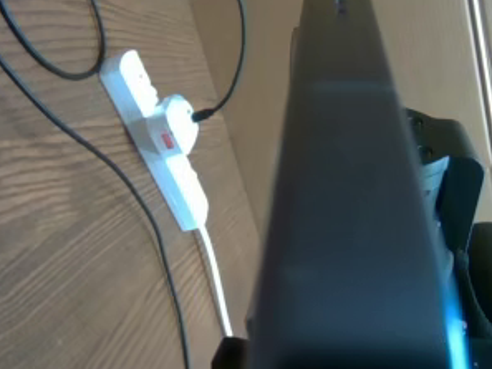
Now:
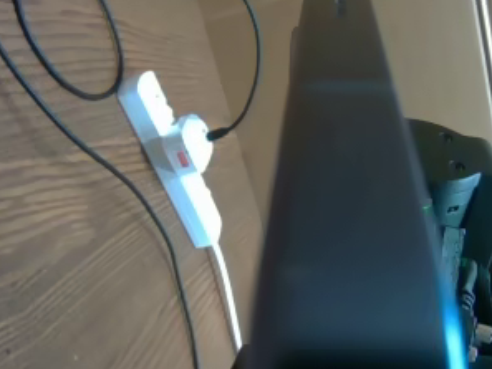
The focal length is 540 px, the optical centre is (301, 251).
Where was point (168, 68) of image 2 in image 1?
[151, 48]
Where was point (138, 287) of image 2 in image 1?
[123, 270]
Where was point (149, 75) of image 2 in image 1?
[132, 54]
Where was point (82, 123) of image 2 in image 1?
[62, 103]
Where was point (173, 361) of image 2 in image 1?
[160, 345]
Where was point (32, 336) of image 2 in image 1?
[14, 321]
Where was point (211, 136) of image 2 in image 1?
[196, 117]
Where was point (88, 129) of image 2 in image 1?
[69, 110]
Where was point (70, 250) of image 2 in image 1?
[52, 233]
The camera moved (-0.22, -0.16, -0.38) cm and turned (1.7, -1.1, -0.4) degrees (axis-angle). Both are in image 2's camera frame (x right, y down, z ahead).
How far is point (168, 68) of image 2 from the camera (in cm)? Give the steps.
In image 1: (151, 48)
Lens distortion: small
Without the rotation = (151, 48) rotated by (-1.7, 1.1, 0.4) degrees = (165, 66)
Disparity in x = 165 − 168 = -3 px, too small to triangulate
Depth by eye ≈ 68.1 cm
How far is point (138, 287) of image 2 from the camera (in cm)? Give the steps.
In image 1: (123, 270)
Lens distortion: small
Without the rotation = (123, 270) rotated by (-1.7, 1.1, 0.4) degrees = (134, 285)
Disparity in x = 134 − 138 = -4 px, too small to triangulate
Depth by eye ≈ 48.2 cm
